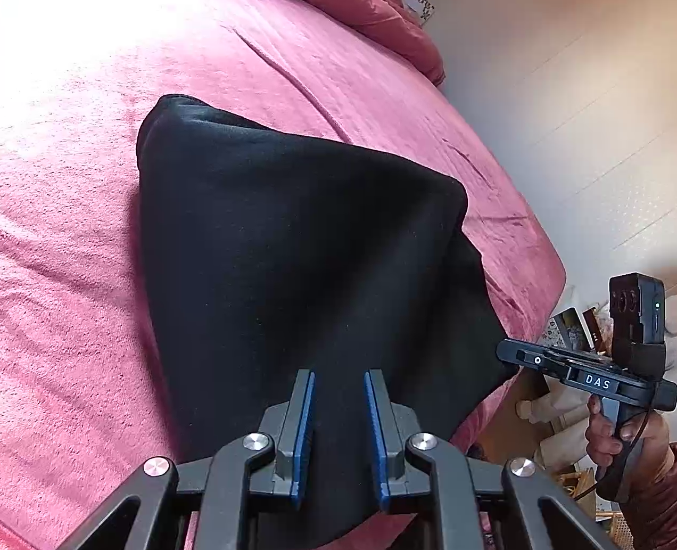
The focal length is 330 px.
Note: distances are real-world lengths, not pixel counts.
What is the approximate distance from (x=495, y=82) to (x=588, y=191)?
2.846 ft

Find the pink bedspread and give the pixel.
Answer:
(27,184)

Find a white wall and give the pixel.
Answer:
(612, 105)

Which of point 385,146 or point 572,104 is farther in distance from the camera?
point 572,104

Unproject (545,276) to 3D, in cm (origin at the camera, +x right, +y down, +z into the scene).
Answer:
(59.7, -0.2, 80.7)

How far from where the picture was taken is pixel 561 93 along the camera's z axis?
4.270ft

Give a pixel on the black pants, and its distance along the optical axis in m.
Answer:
[292, 259], 0.164 m

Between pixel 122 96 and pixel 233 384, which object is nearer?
pixel 233 384

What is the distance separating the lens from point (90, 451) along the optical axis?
0.11 meters

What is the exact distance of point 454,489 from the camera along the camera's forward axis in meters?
0.06

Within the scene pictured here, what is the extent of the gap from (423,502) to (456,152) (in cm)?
85.2

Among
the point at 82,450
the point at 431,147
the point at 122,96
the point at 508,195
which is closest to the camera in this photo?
the point at 82,450

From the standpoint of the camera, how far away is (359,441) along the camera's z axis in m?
0.14

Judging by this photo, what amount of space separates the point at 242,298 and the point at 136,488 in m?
0.10

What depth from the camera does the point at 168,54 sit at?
0.28 meters

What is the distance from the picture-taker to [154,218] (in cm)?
15.4

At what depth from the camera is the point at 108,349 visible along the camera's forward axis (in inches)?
5.45

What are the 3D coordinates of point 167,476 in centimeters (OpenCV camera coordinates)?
(-4.0, 4.7, 5.8)

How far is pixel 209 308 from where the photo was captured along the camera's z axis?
5.67 inches

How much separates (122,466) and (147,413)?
0.03 m
